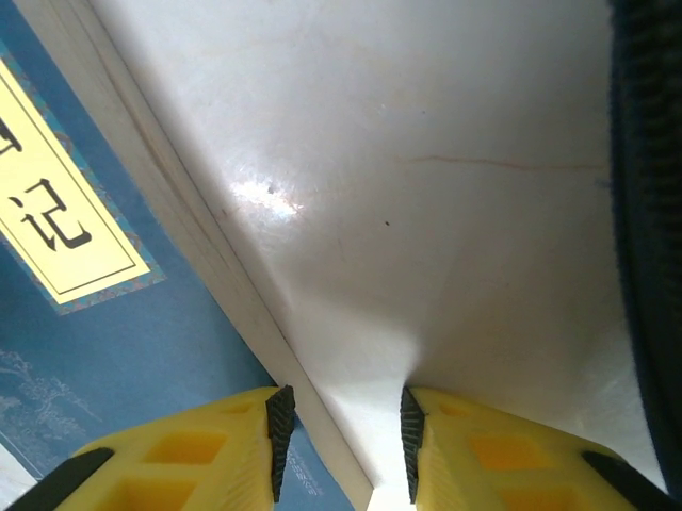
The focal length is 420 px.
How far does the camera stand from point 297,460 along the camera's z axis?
0.101 metres

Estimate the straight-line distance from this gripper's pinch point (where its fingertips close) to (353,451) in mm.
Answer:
20

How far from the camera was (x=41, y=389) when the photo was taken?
116 mm

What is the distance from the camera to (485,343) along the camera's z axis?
0.078m

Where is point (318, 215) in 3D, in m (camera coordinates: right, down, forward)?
(-0.003, -0.007, 0.073)

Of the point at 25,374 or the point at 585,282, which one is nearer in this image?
the point at 585,282

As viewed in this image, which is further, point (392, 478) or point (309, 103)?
point (392, 478)

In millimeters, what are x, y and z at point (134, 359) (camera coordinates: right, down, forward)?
(-48, 25, 99)

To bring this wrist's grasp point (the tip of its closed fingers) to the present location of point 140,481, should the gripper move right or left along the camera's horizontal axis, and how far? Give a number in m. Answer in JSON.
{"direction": "left", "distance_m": 0.029}

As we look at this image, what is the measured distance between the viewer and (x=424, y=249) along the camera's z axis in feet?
0.232

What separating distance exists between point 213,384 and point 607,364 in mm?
81

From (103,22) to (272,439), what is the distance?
8.2cm

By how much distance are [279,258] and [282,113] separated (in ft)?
0.089

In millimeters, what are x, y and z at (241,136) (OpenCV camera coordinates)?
(-16, -20, 71)

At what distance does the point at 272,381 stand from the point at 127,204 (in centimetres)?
4.7

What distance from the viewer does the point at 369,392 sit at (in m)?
0.093

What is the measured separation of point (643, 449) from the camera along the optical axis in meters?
0.080

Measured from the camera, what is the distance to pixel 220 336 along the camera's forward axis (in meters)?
0.088

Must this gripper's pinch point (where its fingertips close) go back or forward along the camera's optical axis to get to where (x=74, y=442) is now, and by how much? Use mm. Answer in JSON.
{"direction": "forward", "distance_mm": 32}

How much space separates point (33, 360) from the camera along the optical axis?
11.0cm

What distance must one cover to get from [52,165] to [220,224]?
32mm

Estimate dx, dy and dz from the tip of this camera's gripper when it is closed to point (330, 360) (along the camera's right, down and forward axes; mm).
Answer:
(-3, -11, -3)

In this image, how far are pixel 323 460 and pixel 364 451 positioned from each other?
0.038 ft

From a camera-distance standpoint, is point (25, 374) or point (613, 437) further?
point (25, 374)

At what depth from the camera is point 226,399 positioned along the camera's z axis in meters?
0.082
